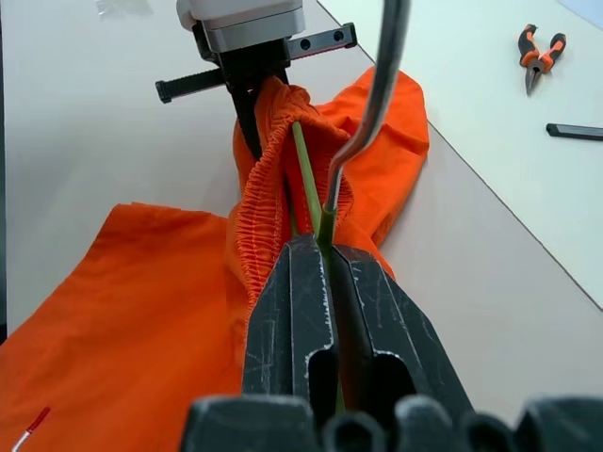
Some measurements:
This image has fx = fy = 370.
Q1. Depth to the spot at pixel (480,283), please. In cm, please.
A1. 27.2 centimeters

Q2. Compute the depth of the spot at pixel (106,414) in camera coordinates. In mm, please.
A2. 198 millimeters

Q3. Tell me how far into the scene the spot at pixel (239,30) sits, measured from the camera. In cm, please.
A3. 17.9 centimeters

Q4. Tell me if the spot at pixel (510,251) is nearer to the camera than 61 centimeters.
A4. yes

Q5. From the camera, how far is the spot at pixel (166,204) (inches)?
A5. 11.5 inches

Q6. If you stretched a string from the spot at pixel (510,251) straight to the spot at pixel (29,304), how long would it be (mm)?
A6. 342 millimeters

